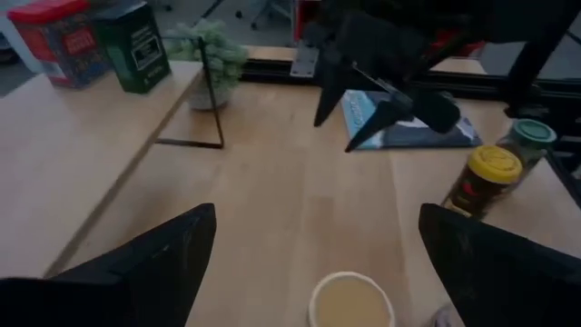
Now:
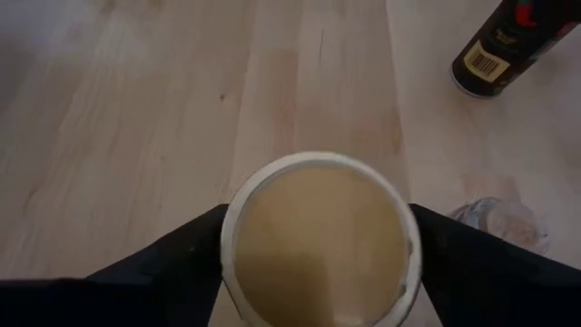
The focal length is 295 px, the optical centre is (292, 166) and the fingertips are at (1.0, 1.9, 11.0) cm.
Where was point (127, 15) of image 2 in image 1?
[227, 174]
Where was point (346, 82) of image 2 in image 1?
[365, 217]
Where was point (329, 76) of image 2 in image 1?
[354, 213]
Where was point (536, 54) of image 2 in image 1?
[485, 209]
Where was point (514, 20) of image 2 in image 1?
[464, 191]
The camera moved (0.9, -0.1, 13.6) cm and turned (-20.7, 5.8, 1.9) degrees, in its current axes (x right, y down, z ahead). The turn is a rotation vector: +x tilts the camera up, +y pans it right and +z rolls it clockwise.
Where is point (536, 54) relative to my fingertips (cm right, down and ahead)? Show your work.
In image 1: (485, 209)
Lens distortion: small
Without the rotation = (485, 209) rotated by (20.7, -5.8, -1.9) degrees = (447, 96)
Parallax in x = 447 − 536 = -89 px
Pixels from centre = 447 − 292 = 155 px
Depth = (focal length × move right − pixels from centre × move ahead) / parallax = (295 × 0.9 − 155 × 13.6) / (-89) = (265.5 − 2108) / (-89) = -1842.5 / (-89) = 20.7 cm
Right of the camera ≈ 17.3 cm
Down from the camera ≈ -8.0 cm
From the fingertips = (right, down, depth) − fingertips = (17.3, -8.0, 20.7) − (1.0, 1.9, 11.0) = (16.3, -9.9, 9.7) cm
Between the fingers? no
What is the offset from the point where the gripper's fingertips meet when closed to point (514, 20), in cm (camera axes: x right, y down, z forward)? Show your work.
In image 1: (464, 191)
Lens distortion: small
Without the rotation = (464, 191) rotated by (20.7, -5.8, -1.9) degrees = (430, 78)
Parallax in x = 430 − 514 = -84 px
Pixels from centre = 430 − 292 = 138 px
Depth = (focal length × move right − pixels from centre × move ahead) / parallax = (295 × 0.9 − 138 × 13.6) / (-84) = (265.5 − 1876.8) / (-84) = -1611.3 / (-84) = 19.2 cm
Right of the camera ≈ 14.6 cm
Down from the camera ≈ -9.7 cm
From the fingertips = (right, down, depth) − fingertips = (14.6, -9.7, 19.2) − (1.0, 1.9, 11.0) = (13.6, -11.6, 8.2) cm
Between the fingers? no
